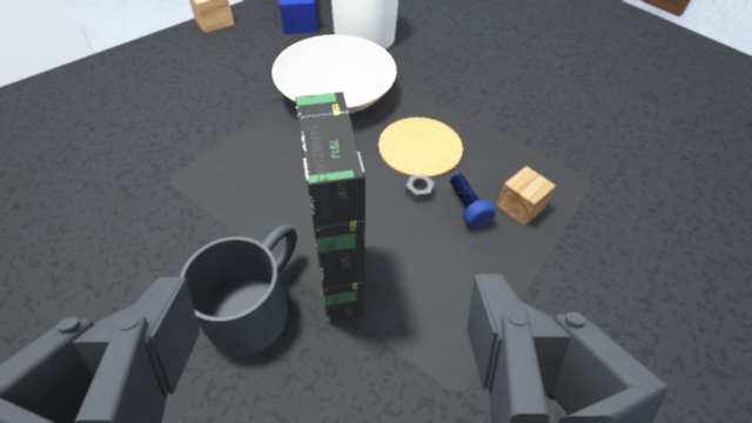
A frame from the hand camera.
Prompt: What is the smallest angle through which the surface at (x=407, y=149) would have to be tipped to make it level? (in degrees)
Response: 0

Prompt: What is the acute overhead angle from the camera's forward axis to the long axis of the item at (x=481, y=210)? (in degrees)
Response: 22

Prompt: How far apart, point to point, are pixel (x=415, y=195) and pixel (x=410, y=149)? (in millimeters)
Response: 74

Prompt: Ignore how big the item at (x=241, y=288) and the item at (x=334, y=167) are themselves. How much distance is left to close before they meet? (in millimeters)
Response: 15

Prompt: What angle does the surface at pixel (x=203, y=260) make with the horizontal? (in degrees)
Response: 90

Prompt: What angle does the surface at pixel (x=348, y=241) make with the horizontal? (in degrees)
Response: 90

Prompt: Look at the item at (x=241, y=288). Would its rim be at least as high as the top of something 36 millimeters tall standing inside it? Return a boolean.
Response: true

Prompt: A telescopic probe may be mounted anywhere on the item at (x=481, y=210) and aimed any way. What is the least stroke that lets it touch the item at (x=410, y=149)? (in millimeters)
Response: 21

